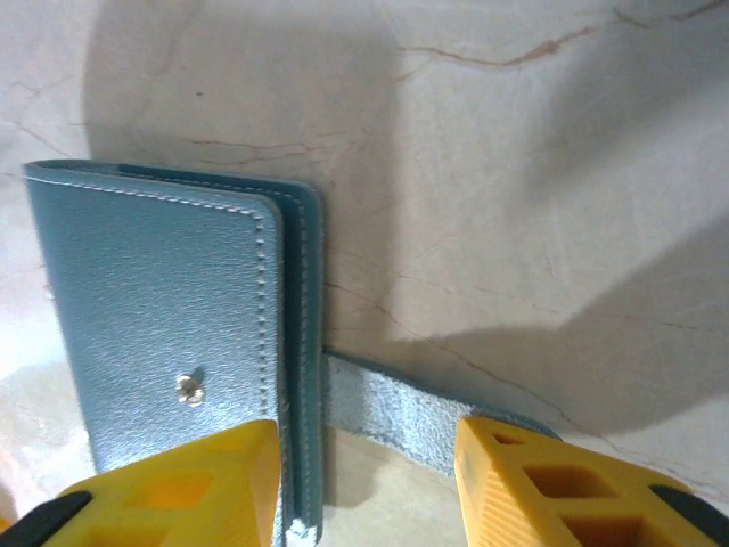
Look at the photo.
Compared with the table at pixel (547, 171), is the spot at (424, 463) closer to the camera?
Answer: no
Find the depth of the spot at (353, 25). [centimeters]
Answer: 8.0 centimeters
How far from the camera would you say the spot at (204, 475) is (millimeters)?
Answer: 70 millimeters
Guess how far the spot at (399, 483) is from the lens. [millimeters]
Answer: 115 millimeters
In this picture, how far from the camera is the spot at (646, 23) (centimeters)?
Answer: 6.3 centimeters
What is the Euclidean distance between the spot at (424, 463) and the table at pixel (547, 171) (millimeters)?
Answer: 71 millimeters
